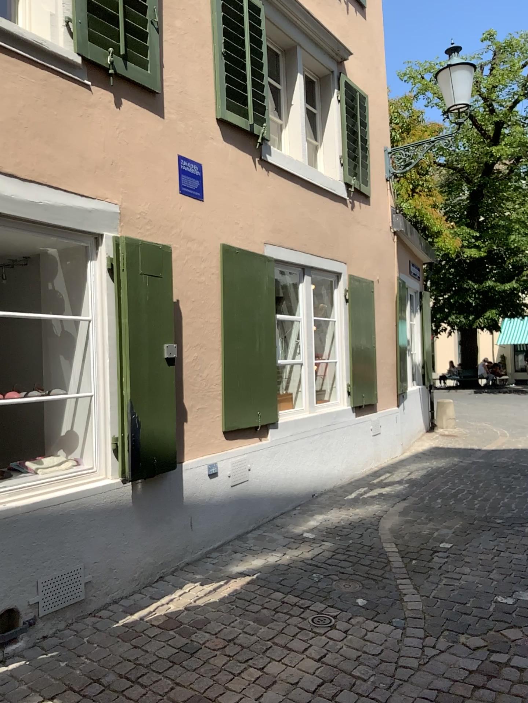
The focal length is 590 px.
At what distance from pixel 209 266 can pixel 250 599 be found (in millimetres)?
2374

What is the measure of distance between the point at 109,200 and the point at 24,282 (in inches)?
37.7

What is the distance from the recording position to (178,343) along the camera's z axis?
4169 millimetres

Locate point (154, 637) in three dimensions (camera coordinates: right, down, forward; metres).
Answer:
(-0.58, 1.51, 3.11)

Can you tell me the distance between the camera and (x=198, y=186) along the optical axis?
441cm

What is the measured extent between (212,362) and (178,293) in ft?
2.04

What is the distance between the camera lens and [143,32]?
392cm

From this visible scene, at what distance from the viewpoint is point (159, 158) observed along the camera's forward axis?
4.09m

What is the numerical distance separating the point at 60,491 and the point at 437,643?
7.07 feet

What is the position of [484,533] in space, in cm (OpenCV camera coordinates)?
(169, 139, 452)

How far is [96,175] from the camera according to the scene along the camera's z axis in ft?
11.8

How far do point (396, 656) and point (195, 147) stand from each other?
3.60 m

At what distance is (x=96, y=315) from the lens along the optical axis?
143 inches

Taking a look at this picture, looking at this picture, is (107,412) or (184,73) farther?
(184,73)

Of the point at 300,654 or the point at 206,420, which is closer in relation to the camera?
the point at 300,654

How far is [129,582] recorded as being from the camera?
3.69m

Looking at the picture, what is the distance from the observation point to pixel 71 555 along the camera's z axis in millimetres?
3338

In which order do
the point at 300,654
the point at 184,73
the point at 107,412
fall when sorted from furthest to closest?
the point at 184,73, the point at 107,412, the point at 300,654

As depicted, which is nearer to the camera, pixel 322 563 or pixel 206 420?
pixel 322 563

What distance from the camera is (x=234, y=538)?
4.60 meters

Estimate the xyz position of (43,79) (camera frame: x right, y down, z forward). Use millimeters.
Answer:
(-1235, -1529, 3313)

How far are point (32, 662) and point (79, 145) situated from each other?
2.82m

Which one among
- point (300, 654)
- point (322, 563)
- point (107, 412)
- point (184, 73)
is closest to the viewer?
point (300, 654)
